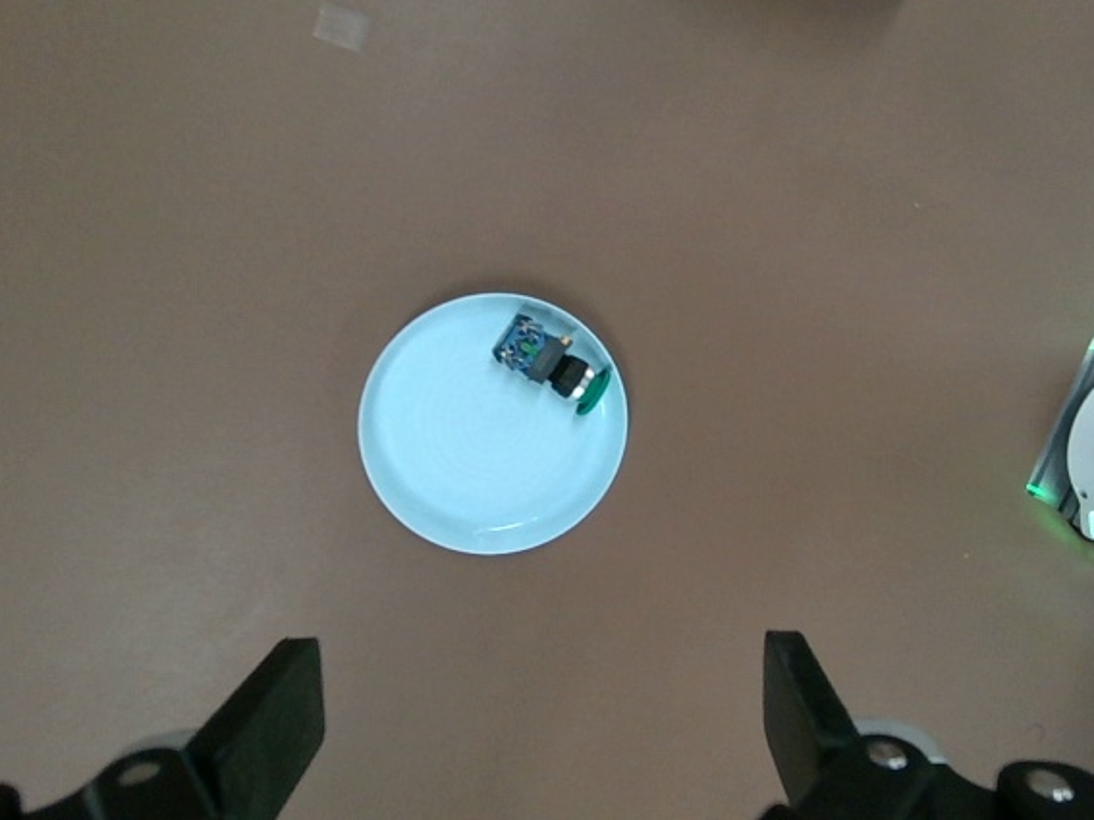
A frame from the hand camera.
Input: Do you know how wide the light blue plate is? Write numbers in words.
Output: eighteen centimetres
